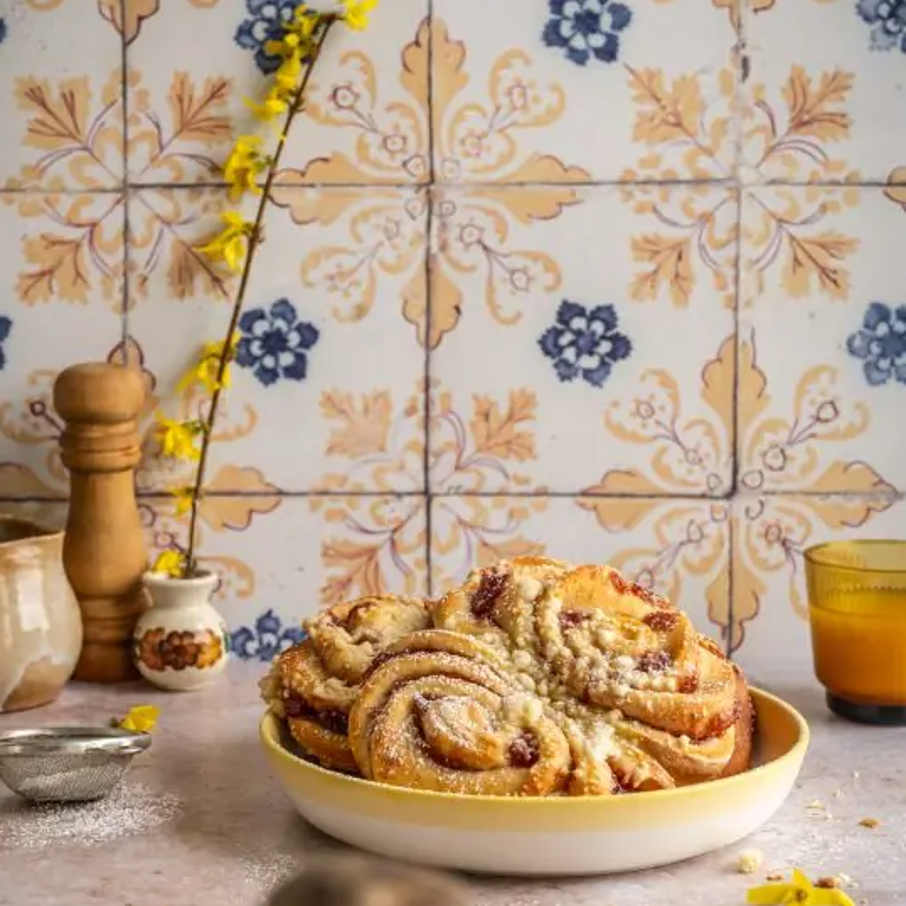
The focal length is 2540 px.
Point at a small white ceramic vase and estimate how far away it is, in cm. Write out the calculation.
Location: (181, 634)
Opposite edges: (181, 578), (181, 687)
Apparent size = 687 - 578 = 109 px
Actual size ≈ 5.6 cm
Distance = focal length * actual size / apparent size = 2540 * 5.6 / 109 = 130.5 cm
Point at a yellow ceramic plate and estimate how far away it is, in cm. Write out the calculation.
Location: (549, 820)
Opposite edges: (312, 820), (782, 800)
Apparent size = sqrt((782 - 312)^2 + (820 - 800)^2) = 470 px
Actual size ≈ 19.1 cm
Distance = focal length * actual size / apparent size = 2540 * 19.1 / 470 = 103.2 cm
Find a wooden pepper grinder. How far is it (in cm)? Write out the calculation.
Location: (101, 511)
Opposite edges: (98, 362), (108, 682)
Apparent size = sqrt((108 - 98)^2 + (682 - 362)^2) = 320 px
Actual size ≈ 16.7 cm
Distance = focal length * actual size / apparent size = 2540 * 16.7 / 320 = 132.6 cm
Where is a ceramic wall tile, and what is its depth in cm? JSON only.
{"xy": [586, 26], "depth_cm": 133.3}
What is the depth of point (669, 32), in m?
1.333
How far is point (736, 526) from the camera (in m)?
1.372
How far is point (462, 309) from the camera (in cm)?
135.6
